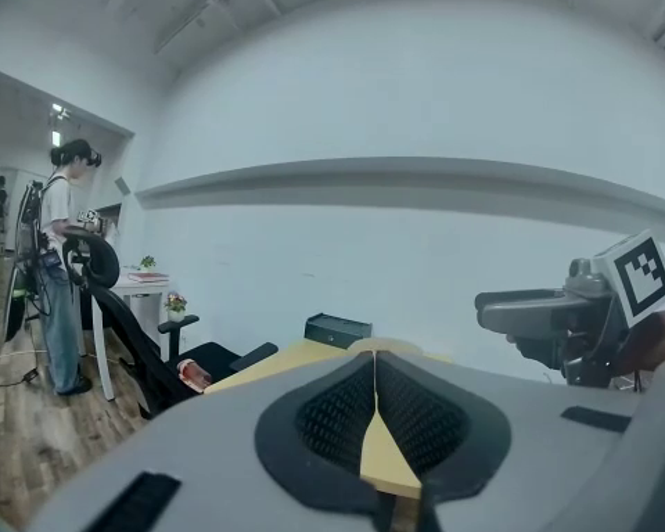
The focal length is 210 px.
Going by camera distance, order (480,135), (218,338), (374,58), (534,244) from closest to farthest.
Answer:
(480,135), (534,244), (374,58), (218,338)

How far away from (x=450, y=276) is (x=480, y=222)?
26.0cm

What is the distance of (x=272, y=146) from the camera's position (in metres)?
0.930

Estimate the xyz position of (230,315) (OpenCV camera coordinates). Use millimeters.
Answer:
(-591, 284, 1175)

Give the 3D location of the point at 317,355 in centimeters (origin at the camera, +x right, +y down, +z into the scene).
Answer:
(-5.5, 30.4, 69.5)

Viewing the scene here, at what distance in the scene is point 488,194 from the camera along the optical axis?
2.287ft

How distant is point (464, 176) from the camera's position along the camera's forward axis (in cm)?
72.9

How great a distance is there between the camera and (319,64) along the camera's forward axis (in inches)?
34.42

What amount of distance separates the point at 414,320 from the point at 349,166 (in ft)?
2.332

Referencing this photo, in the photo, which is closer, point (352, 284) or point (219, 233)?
point (352, 284)

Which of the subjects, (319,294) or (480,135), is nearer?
(480,135)

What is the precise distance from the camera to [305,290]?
3.259 feet

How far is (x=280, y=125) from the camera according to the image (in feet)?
3.033

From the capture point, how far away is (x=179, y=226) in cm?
144.1

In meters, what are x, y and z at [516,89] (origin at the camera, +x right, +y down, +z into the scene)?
(0.732, -0.743, 0.489)

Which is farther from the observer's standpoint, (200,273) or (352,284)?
(200,273)

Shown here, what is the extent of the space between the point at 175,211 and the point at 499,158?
6.793ft

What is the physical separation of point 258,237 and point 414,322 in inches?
34.92

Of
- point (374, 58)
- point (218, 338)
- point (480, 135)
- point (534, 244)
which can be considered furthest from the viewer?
point (218, 338)

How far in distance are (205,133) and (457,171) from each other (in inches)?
60.66

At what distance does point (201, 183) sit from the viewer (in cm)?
127.7

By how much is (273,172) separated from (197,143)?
75.5cm

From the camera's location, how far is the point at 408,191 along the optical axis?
32.66 inches
